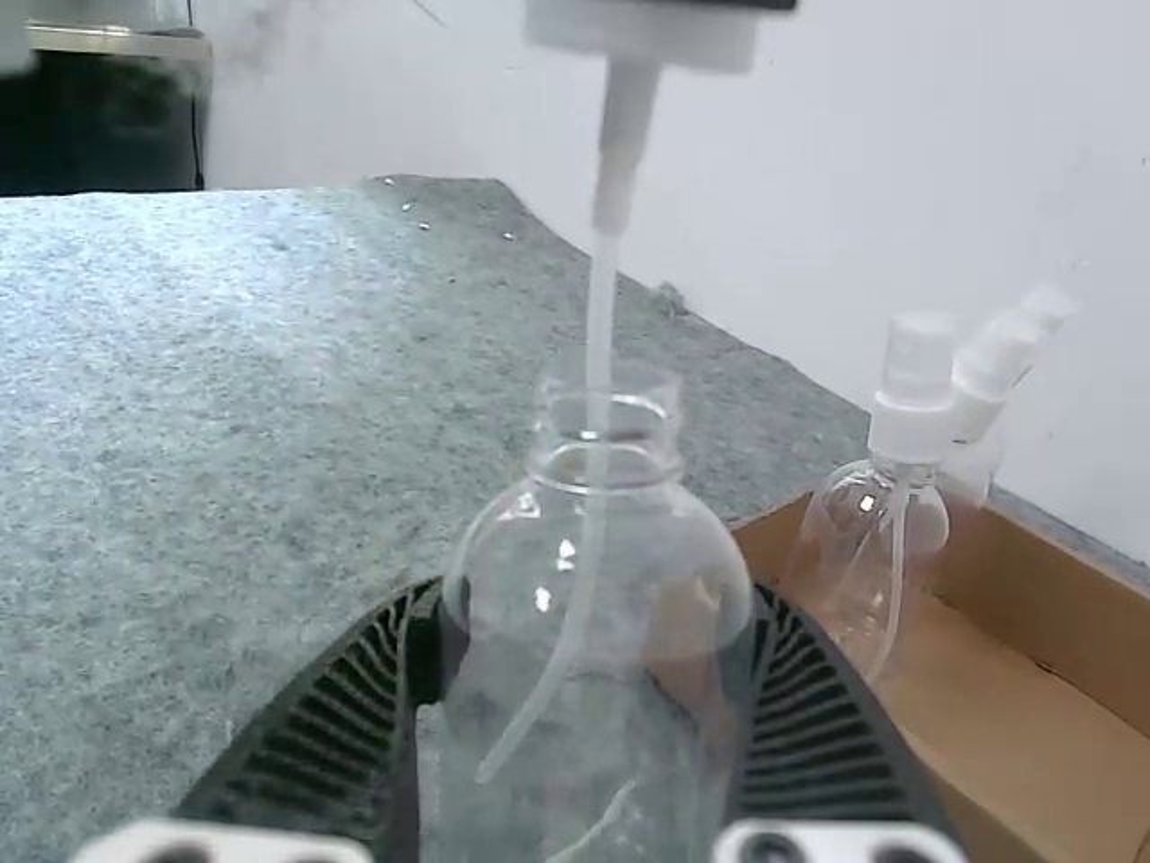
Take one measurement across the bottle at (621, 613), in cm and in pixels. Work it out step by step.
Actual span ≈ 4.5 cm
Edge pixels: (441, 612), (750, 614)
Span in the image = √((750 - 441)² + (614 - 612)²) = 309 px
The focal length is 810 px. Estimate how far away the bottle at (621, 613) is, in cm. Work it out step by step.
Distance from the camera = focal length × actual span / span in the image = 810 × 4.5 / 309 = 11.8 cm
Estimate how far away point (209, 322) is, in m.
0.467
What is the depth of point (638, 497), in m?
0.112
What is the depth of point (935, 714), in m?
0.308
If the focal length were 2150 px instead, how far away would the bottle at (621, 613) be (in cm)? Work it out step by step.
Distance from the camera = focal length × actual span / span in the image = 2150 × 4.5 / 309 = 31.3 cm
